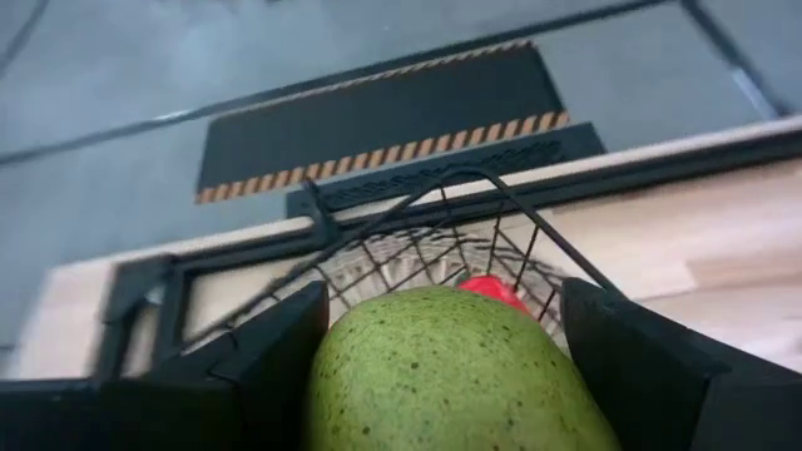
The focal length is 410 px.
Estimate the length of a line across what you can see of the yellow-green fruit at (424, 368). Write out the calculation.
Actual span ~ 5.2 cm
Edges: (313, 368), (574, 368)
Span in pixels = 574 - 313 = 261 px
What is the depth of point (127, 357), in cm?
36.4
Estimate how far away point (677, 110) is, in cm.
141.7
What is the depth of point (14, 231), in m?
1.793
